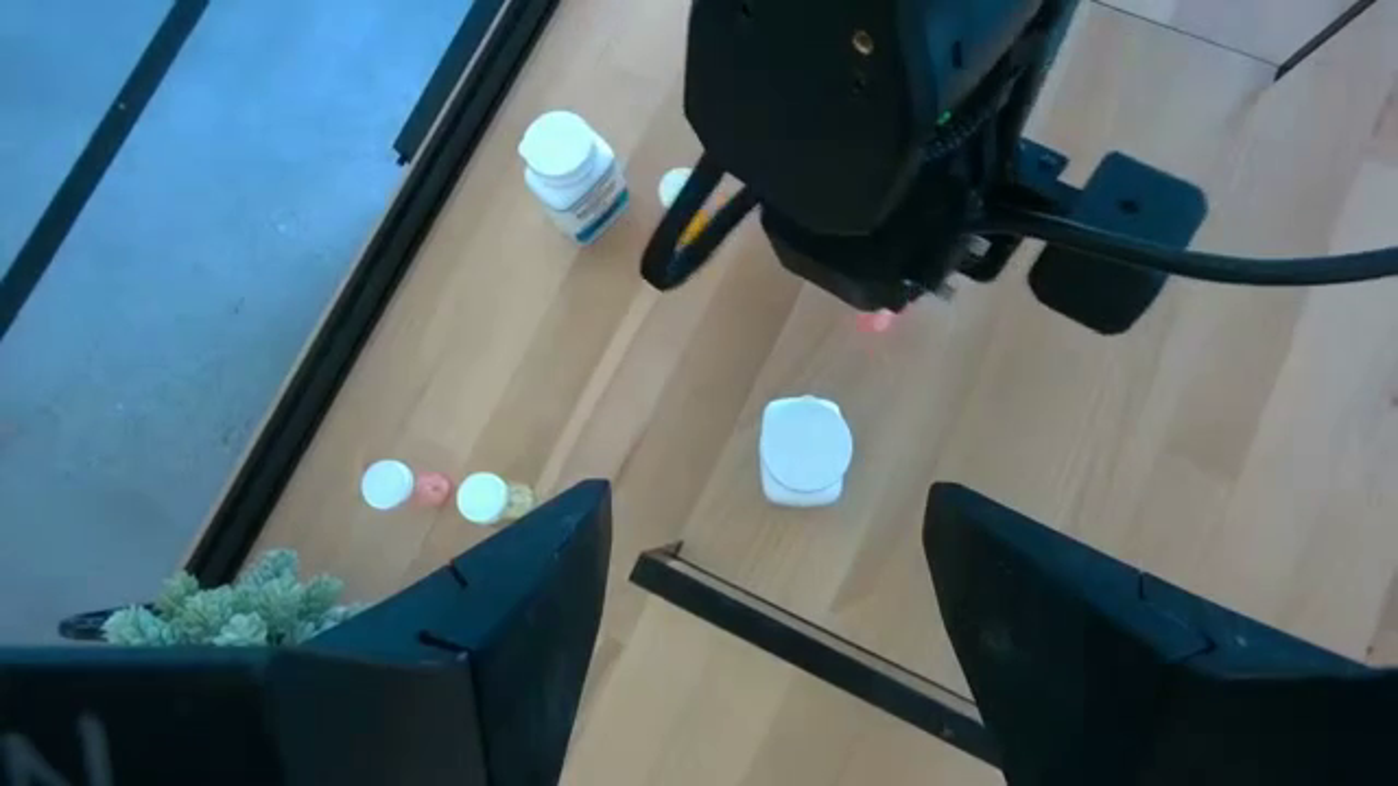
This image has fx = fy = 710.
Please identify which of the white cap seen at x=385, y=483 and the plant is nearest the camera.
plant
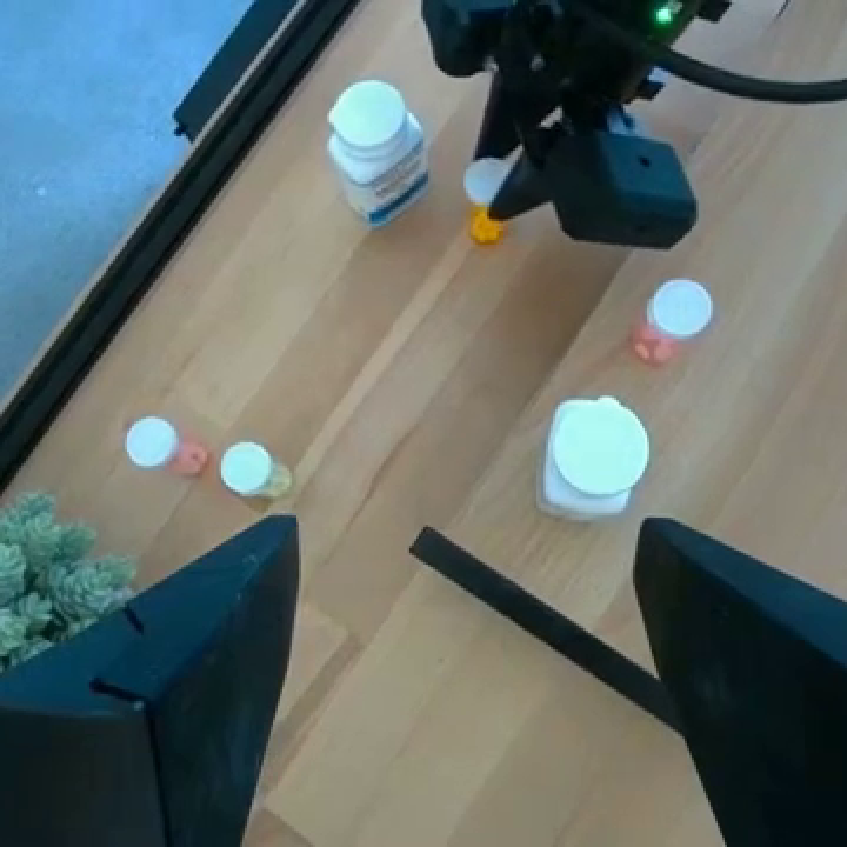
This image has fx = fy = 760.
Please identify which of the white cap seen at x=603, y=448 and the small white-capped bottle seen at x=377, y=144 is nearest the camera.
white cap
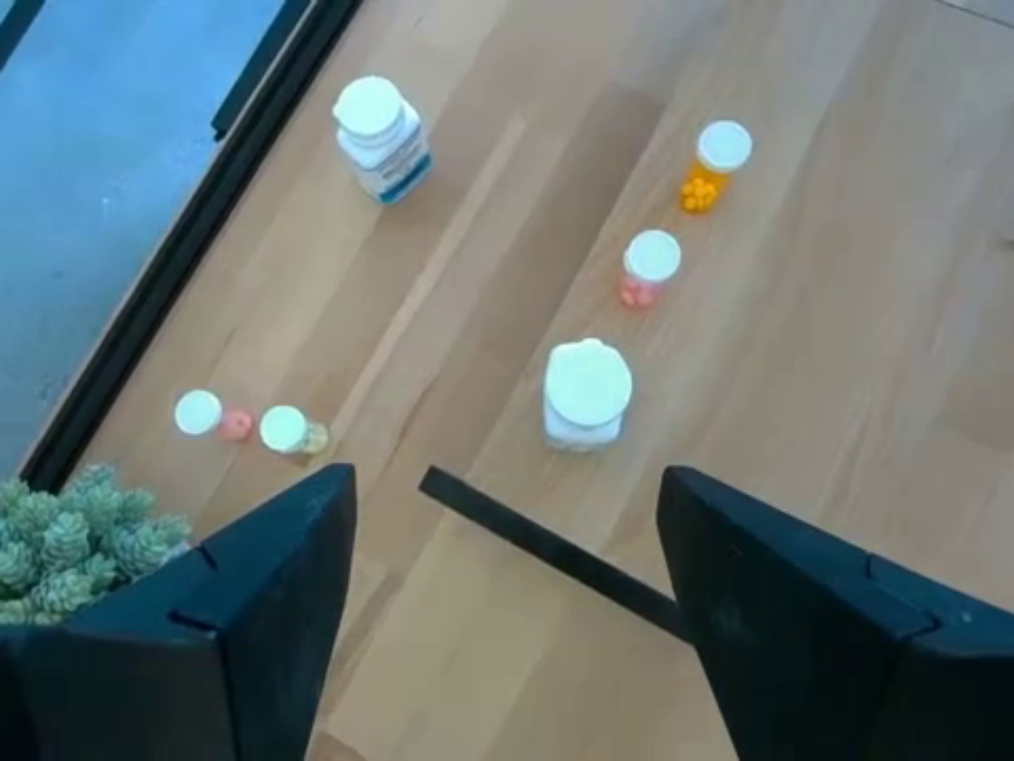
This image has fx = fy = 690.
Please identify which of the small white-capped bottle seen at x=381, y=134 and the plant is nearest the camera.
plant
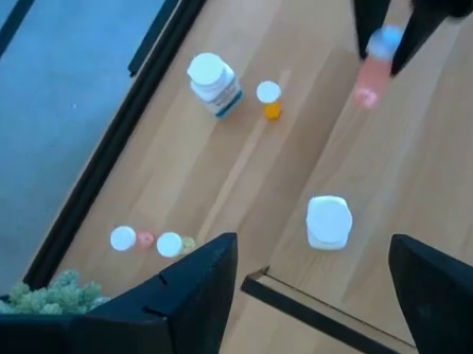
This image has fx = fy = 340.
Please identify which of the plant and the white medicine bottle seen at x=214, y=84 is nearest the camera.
plant
